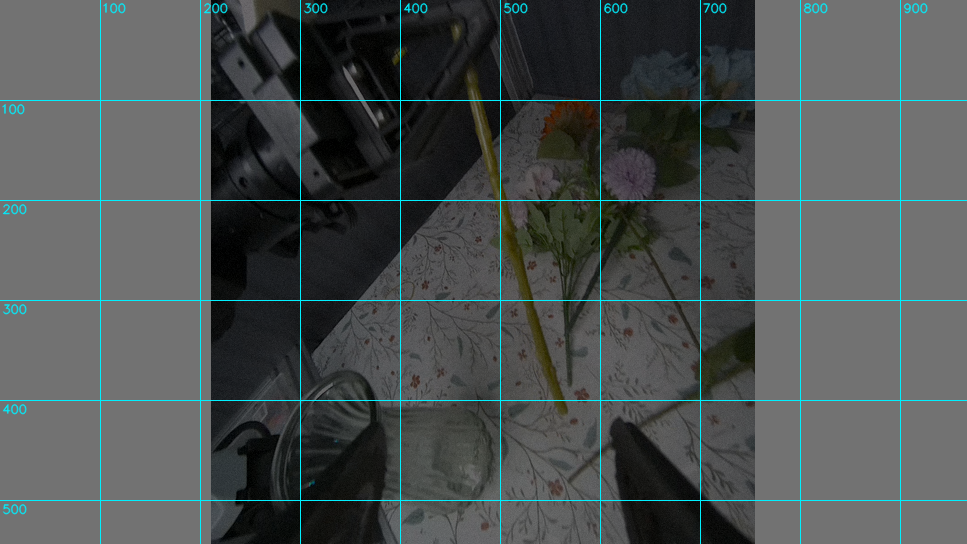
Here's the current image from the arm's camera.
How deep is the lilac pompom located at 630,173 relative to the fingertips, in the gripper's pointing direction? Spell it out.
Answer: Two hundred ninety-five millimetres
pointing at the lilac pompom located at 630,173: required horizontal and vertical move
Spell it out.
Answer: One hundred fifty-two millimetres to the right; eighteen millimetres up
